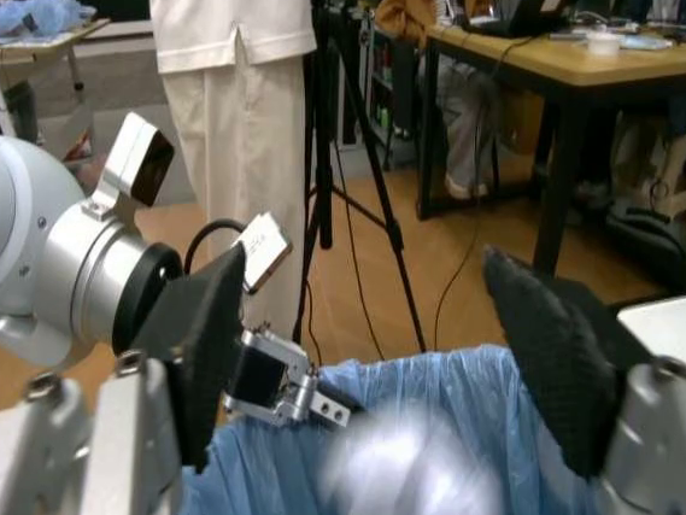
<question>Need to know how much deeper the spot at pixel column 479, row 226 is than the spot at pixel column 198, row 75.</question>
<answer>about 144 cm</answer>
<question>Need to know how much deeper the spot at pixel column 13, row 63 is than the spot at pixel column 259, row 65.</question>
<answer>about 102 cm</answer>
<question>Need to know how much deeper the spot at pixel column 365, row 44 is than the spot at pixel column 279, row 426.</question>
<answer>about 245 cm</answer>
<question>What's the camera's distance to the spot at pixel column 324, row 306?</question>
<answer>about 164 cm</answer>
